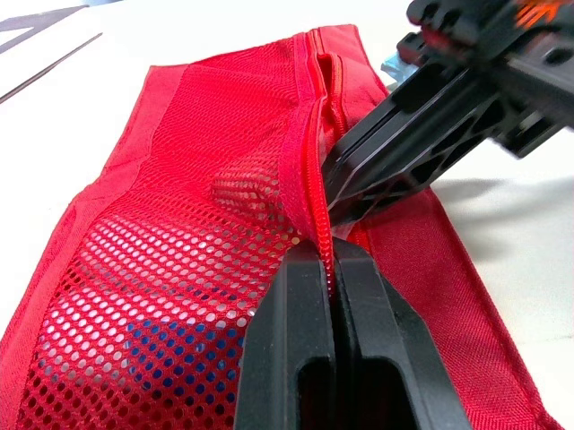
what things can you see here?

a red mesh fabric item, dark gripper fingers, a second black gripper with a bit of orange on it, something blue showing through the mesh, a bit of something light blue behind, and a pale surface.

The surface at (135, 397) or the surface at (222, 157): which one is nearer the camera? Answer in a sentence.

I'd say the surface at (135, 397).

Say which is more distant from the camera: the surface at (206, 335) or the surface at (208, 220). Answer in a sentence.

The surface at (208, 220) is the farther one.

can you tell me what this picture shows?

a close-up of a red mesh fabric item, maybe a bag, on a pale surface, with dark gripper fingers at its edge and another black robotic gripper reaching in from the right.

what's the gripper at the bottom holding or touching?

it's pinching the edge of some red mesh fabric.

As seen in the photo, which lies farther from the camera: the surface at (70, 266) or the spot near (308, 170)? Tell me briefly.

the surface at (70, 266)

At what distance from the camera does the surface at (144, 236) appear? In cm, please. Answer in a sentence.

It's about 13.9 cm away.

